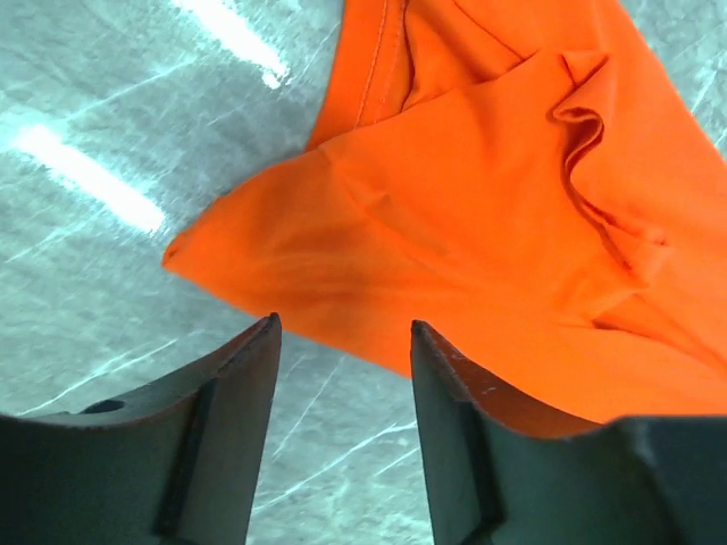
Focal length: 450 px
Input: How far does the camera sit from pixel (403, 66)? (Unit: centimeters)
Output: Roughly 20.1 cm.
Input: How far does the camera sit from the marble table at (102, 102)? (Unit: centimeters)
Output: Roughly 17.6 cm.
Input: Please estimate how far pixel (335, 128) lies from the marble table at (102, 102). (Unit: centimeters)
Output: Roughly 9.6 cm.
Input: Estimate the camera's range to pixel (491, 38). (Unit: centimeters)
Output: Roughly 20.1 cm.
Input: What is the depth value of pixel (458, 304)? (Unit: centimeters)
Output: Roughly 24.8 cm.
